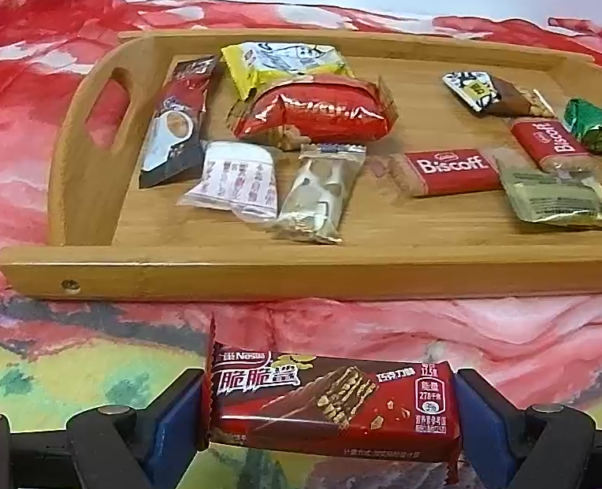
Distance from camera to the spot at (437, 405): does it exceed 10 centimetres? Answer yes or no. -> Yes.
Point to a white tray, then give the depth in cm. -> I can't find the white tray in this picture.
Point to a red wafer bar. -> (334, 412)
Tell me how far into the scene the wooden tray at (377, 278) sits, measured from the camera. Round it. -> 23 centimetres.
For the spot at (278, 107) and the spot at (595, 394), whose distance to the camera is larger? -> The spot at (278, 107).
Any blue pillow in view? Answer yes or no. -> No.
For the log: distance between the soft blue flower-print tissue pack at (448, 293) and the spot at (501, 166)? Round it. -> No soft blue flower-print tissue pack in view, so I can't say.
